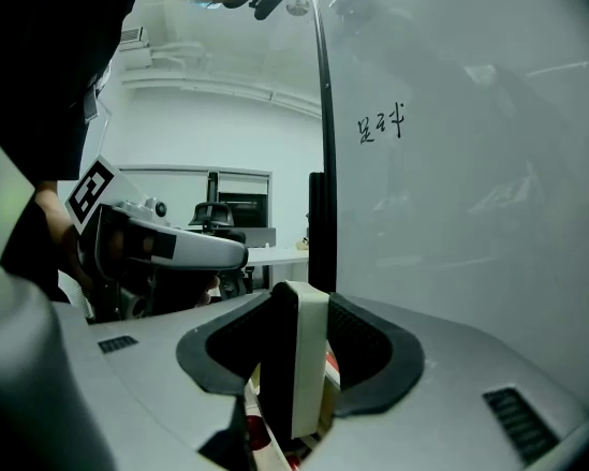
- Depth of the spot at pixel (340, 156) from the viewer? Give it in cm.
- 15 cm.
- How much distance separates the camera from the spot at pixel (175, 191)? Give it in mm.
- 1794 mm.
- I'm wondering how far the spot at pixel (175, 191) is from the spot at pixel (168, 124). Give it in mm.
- 915 mm.
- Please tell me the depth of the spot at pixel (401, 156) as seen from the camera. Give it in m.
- 0.09 m.
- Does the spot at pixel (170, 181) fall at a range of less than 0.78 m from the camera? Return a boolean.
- False
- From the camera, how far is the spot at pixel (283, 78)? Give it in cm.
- 191 cm.
